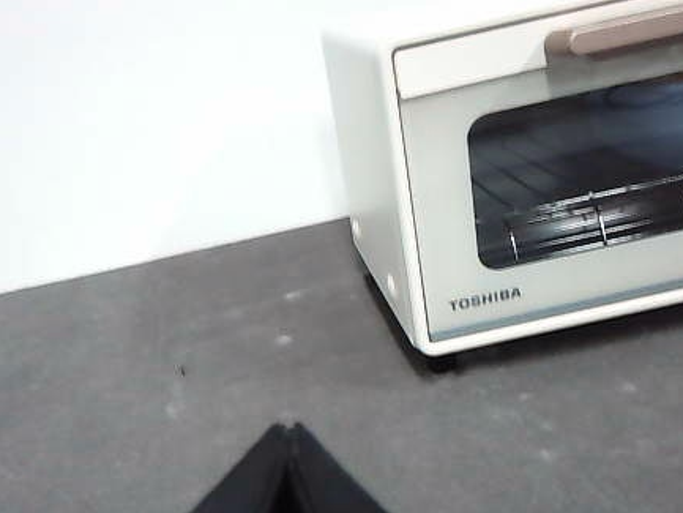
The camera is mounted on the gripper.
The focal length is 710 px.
How far apart are the fingertips and the handle? I need it in centimetres. Answer in a sentence.
The handle is located 30.3 centimetres from the end effector's fingertips.
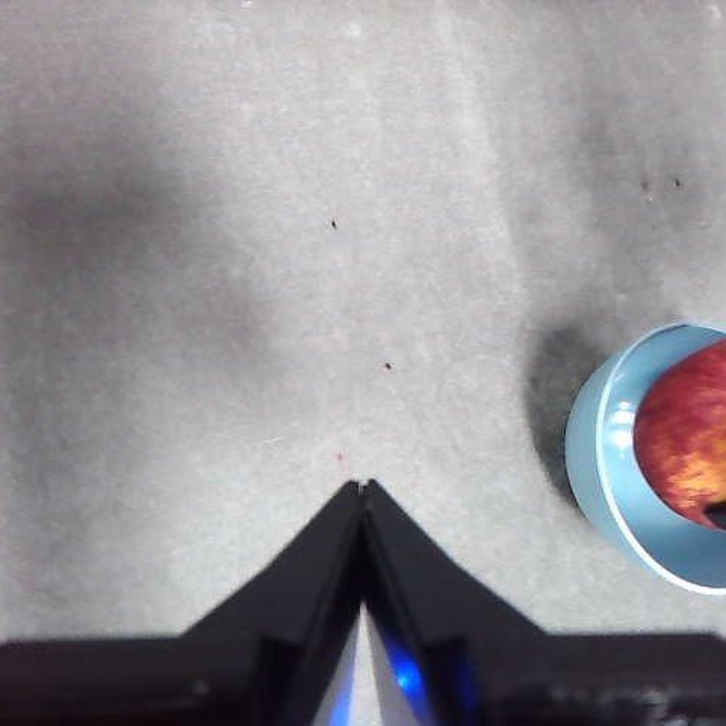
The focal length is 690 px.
How far apart are the fingertips and the blue bowl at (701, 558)? I need it in centimetres. Answer in a sentence.
The blue bowl is located 25.5 centimetres from the end effector's fingertips.
